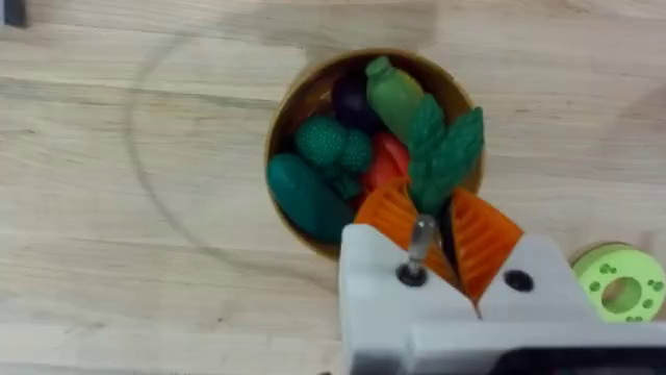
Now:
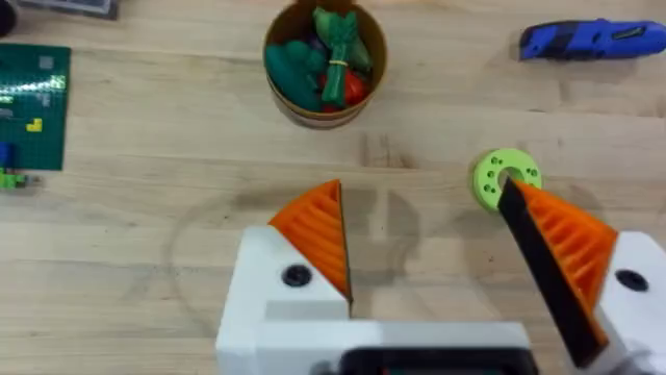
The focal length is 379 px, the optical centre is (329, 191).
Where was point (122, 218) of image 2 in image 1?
[84, 318]
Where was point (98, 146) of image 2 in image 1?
[36, 225]
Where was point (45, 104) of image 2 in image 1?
out of view
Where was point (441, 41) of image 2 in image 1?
[561, 69]
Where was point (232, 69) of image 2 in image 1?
[221, 112]
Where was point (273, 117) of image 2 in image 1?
hidden
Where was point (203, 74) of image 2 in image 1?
[177, 120]
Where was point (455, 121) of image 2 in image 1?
[556, 200]
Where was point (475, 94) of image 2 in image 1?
[595, 159]
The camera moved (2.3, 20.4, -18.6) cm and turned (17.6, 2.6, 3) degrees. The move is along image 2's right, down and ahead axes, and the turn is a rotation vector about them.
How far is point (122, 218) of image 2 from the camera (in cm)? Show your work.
In image 1: (84, 318)
Lens distortion: small
With the camera's turn undone = (84, 318) rotated by (-17.6, -2.6, -3) degrees = (22, 493)
Disparity in y = 493 - 218 = 275 px
Pixels from centre = 493 - 191 = 302 px
Depth = (focal length · move down - pixels from centre · move ahead) / disparity = (379 · 20.4 - 302 · (-18.6)) / 275 = (7731.6 - (-5617.2)) / 275 = 13348.8 / 275 = 48.5 cm
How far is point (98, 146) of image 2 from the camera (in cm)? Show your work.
In image 1: (36, 225)
Lens distortion: small
With the camera's turn undone = (36, 225) rotated by (-17.6, -2.6, -3) degrees = (-15, 372)
Disparity in y = 372 - 146 = 226 px
Pixels from centre = 372 - 191 = 181 px
Depth = (focal length · move down - pixels from centre · move ahead) / disparity = (379 · 20.4 - 181 · (-18.6)) / 226 = (7731.6 - (-3366.6)) / 226 = 11098.2 / 226 = 49.1 cm
